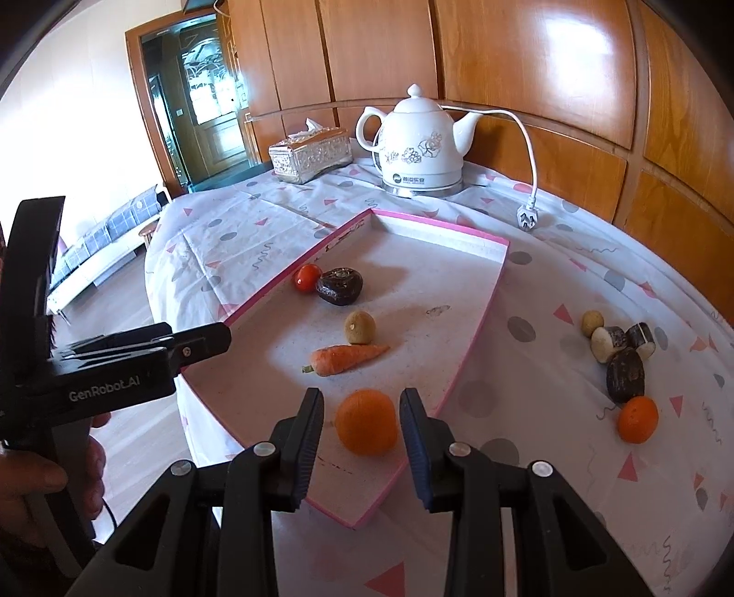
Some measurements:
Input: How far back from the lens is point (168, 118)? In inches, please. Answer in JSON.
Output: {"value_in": 95.6}
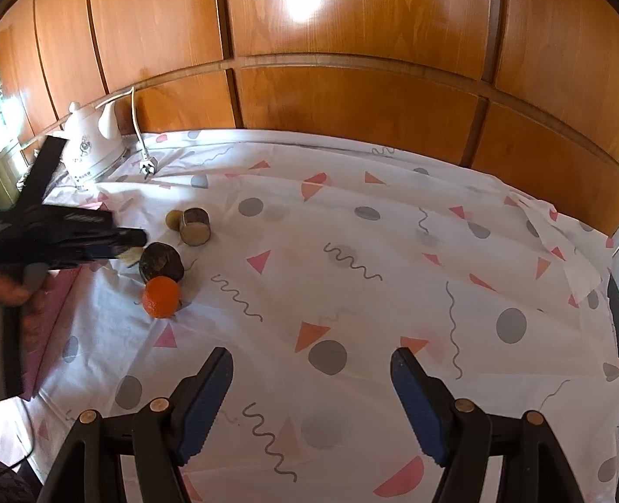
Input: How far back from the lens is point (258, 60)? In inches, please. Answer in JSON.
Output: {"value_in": 13.5}
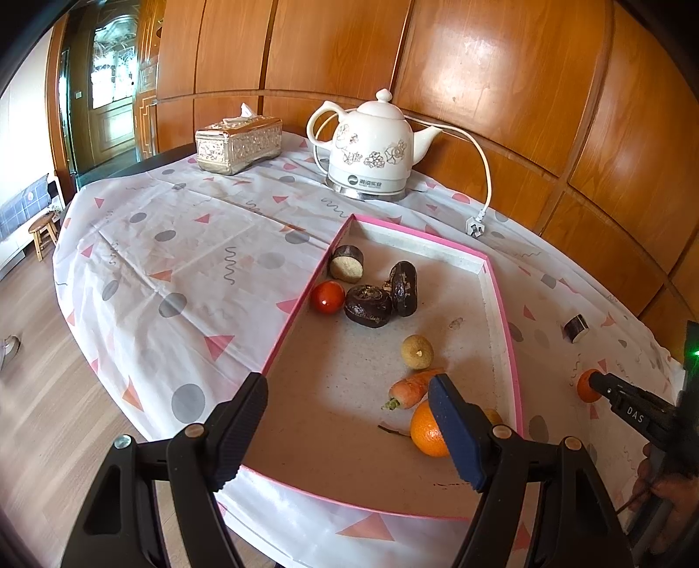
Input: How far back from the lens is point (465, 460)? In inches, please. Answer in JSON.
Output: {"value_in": 2.7}
